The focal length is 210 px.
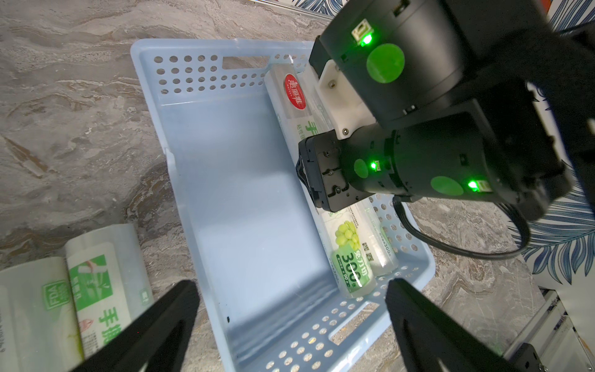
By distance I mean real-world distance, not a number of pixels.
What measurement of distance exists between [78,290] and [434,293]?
1.497 ft

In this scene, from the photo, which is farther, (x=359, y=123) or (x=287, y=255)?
(x=287, y=255)

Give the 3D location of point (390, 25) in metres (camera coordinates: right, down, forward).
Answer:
(0.043, -0.063, 0.093)

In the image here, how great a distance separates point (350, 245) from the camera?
0.263 meters

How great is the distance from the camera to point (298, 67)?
0.327 meters

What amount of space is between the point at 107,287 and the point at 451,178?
24.9 cm

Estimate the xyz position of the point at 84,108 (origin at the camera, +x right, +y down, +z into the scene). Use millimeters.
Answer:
(-239, -72, 237)

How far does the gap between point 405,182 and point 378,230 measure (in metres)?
0.164

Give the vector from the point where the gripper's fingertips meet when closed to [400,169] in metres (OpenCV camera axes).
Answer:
(0.073, -0.055, 0.047)

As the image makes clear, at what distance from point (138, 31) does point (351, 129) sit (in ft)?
1.084

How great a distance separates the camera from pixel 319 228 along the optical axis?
0.274 m

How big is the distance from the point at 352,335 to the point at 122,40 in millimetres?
436

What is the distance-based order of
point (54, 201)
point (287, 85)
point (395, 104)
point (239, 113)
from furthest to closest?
point (239, 113), point (287, 85), point (54, 201), point (395, 104)

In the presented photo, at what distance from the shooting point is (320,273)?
0.283m

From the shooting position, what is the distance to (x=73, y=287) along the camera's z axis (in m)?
0.161

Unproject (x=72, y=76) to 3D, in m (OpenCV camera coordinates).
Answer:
(-0.259, -0.109, 0.243)

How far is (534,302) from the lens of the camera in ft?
1.455

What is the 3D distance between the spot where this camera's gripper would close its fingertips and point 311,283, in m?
0.199

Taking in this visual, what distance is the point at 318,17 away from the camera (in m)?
0.493

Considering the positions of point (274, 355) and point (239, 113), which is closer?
point (274, 355)

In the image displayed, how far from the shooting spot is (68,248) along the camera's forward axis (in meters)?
0.167

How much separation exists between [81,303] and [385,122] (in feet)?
0.806

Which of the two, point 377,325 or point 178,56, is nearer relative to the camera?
point 377,325

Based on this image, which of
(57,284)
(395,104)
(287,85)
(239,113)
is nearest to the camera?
(395,104)

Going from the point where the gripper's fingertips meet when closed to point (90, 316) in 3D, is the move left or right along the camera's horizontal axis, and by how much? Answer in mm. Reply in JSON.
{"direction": "left", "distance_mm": 151}

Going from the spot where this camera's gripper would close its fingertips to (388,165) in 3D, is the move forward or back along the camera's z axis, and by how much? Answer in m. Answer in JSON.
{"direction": "forward", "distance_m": 0.056}

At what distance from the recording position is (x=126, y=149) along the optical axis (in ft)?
0.787
